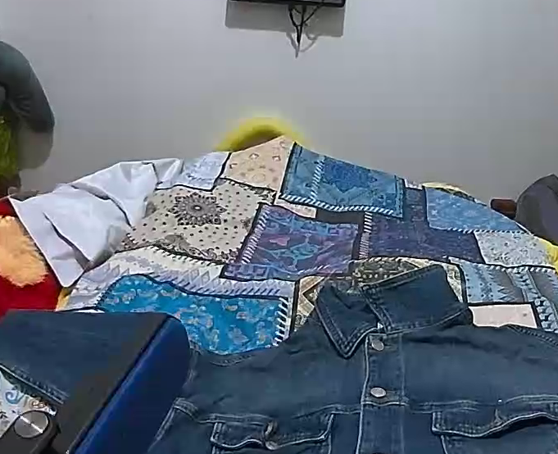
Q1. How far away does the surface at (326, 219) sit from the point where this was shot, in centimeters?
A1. 101.2 centimeters

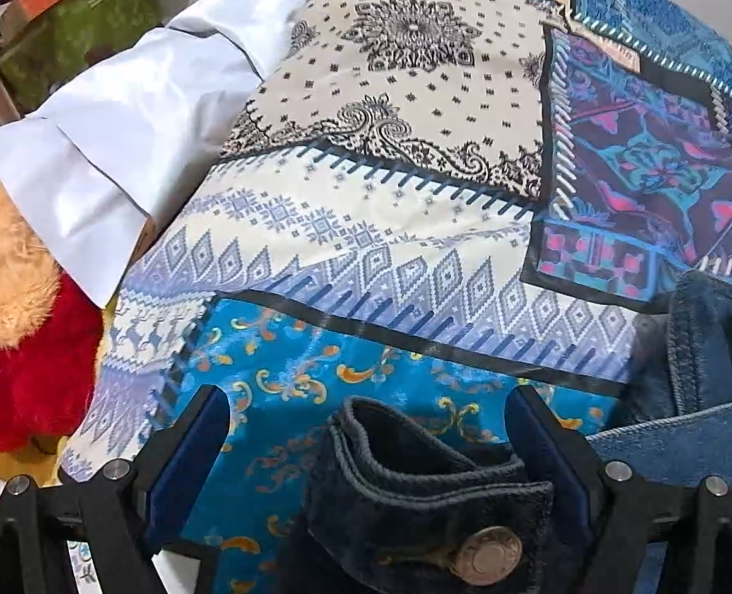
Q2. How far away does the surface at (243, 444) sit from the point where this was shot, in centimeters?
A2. 15.3 centimeters

